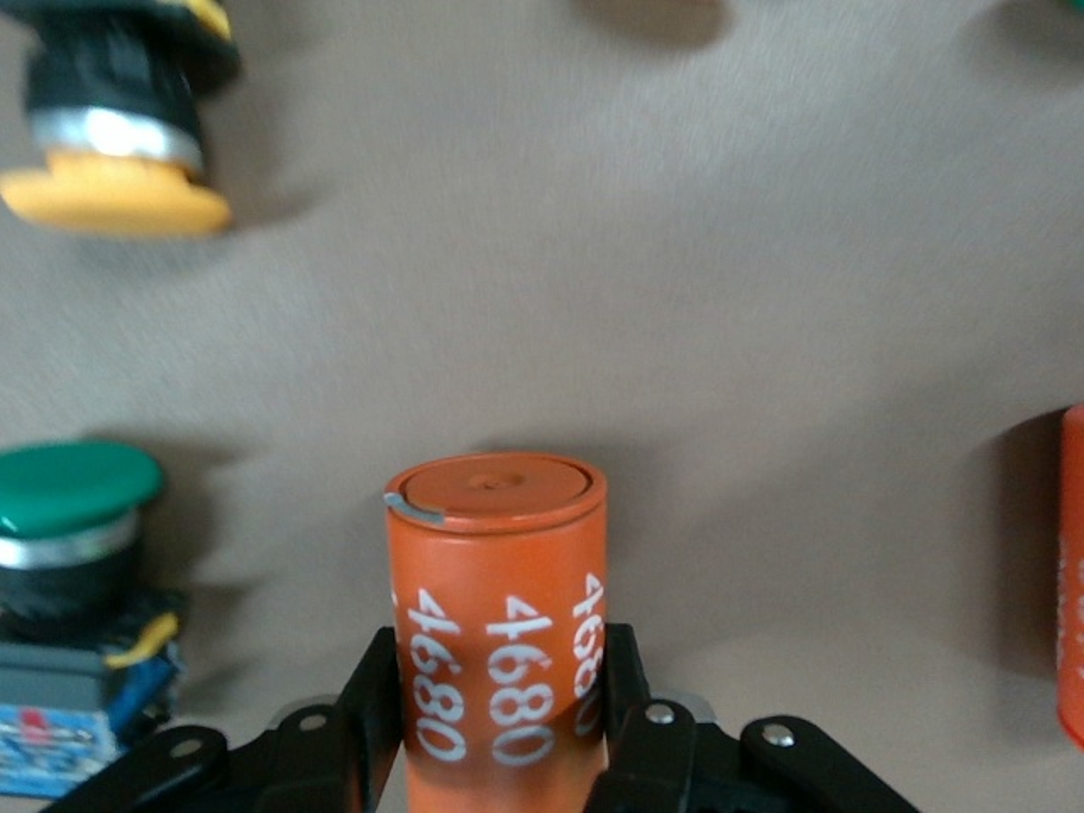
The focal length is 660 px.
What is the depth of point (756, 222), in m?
0.151
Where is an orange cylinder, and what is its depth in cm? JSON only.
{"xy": [495, 534], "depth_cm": 11.4}
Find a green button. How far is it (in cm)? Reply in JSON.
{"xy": [61, 490], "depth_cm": 13.7}
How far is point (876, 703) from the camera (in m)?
0.174
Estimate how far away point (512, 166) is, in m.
0.149
